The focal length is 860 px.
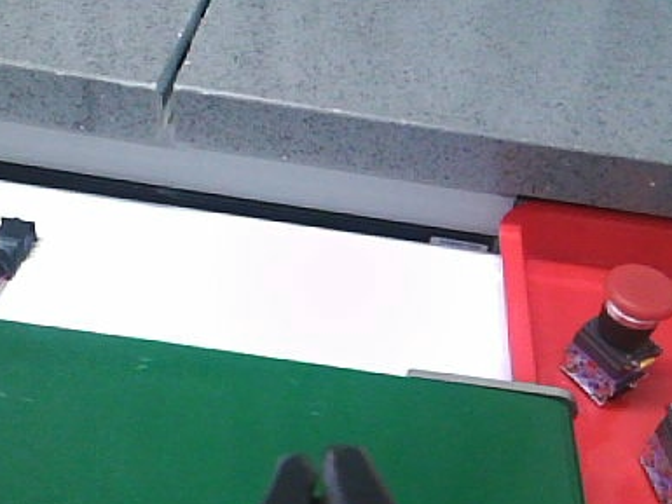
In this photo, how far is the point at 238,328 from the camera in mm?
495

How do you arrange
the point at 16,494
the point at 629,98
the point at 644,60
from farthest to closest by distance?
1. the point at 644,60
2. the point at 629,98
3. the point at 16,494

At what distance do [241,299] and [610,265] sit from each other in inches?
9.42

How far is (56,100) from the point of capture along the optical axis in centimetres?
51.0

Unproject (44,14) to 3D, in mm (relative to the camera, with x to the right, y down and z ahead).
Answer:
(-182, -148, 541)

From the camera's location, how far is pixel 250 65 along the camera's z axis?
0.527 metres

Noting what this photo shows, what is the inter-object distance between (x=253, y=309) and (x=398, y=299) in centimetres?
9.0

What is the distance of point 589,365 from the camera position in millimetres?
472

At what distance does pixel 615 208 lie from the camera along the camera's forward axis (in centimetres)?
52.6

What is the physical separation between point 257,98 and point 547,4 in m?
0.256

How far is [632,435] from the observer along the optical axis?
467mm

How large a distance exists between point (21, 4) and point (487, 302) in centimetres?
34.8

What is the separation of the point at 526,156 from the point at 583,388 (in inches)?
5.38

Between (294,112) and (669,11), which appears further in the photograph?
(669,11)

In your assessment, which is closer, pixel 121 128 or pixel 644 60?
pixel 121 128

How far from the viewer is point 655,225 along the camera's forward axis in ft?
1.765

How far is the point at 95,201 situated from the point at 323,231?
0.151 m

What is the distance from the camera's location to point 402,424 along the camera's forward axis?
37.1 cm

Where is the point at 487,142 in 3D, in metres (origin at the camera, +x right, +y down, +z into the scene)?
(0.088, -0.063, 0.502)

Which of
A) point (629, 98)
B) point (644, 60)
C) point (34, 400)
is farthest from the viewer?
point (644, 60)

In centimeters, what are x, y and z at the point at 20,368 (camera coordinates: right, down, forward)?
(-13.6, 5.0, 36.7)

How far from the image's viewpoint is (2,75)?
0.502m
